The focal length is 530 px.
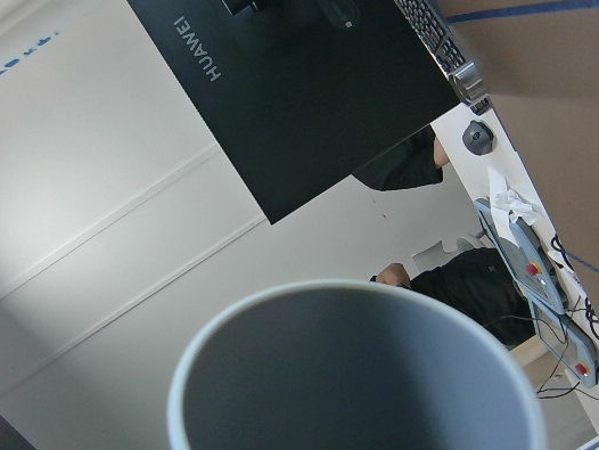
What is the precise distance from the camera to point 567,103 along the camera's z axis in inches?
21.67

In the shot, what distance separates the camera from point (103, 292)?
282.2 centimetres

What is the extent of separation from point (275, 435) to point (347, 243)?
271.5 centimetres

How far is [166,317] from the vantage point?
2.891m

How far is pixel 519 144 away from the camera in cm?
72.0

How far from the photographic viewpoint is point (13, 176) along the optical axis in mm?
2616

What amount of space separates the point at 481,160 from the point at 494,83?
0.589 m

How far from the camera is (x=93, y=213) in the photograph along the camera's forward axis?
2701 millimetres

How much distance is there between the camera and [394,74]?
0.734m

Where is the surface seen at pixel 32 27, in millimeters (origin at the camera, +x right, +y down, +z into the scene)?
(-1091, -805, 2124)

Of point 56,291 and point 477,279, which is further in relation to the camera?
point 56,291

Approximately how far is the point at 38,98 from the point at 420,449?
2.784 metres

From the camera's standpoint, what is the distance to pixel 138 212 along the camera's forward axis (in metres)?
2.718

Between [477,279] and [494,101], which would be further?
[477,279]

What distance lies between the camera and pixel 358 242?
286.7 centimetres

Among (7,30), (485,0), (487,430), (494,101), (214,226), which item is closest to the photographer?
(487,430)

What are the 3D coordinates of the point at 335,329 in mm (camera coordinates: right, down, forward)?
(11, 32, 159)

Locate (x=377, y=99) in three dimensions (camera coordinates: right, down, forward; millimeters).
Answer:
(109, -175, 734)

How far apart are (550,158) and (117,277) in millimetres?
2522

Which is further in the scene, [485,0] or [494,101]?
[494,101]

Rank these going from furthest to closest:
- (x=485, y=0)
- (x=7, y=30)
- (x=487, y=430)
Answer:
1. (x=7, y=30)
2. (x=485, y=0)
3. (x=487, y=430)

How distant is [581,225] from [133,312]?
2.558 metres

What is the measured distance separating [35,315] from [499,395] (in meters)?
3.098
